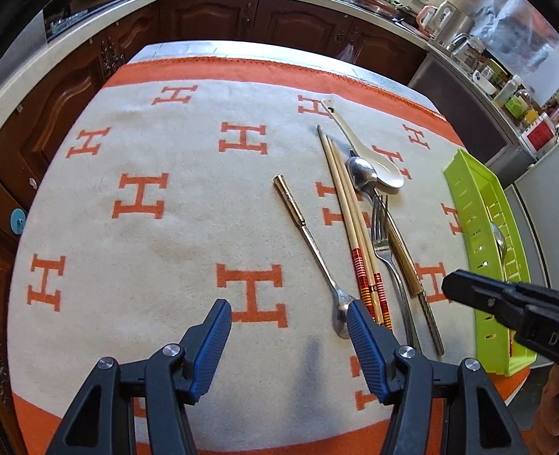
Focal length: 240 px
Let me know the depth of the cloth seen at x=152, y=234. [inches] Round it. 6 inches
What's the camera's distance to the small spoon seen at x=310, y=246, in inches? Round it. 7 inches
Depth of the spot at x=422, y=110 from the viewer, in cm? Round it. 38 centimeters
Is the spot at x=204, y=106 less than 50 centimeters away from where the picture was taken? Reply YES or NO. YES
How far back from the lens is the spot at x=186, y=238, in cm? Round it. 16 centimeters
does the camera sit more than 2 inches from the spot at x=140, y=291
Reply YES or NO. YES
